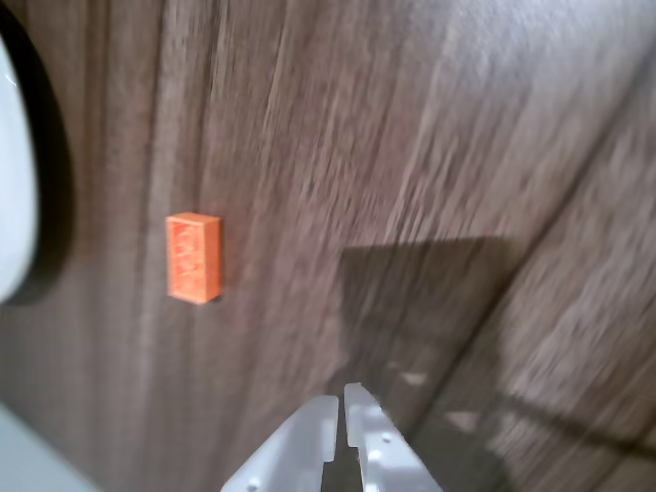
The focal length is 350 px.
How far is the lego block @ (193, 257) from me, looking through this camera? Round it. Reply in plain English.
Roughly 14 cm.

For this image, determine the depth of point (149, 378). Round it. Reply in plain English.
18 cm.

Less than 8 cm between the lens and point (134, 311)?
No

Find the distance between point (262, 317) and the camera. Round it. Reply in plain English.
Point (262, 317) sits about 14 cm away.

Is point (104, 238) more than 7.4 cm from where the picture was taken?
Yes

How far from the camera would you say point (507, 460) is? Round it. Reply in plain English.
Close to 12 cm.

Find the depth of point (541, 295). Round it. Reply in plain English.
10 cm or so.

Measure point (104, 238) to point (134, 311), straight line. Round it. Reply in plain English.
roughly 4 cm

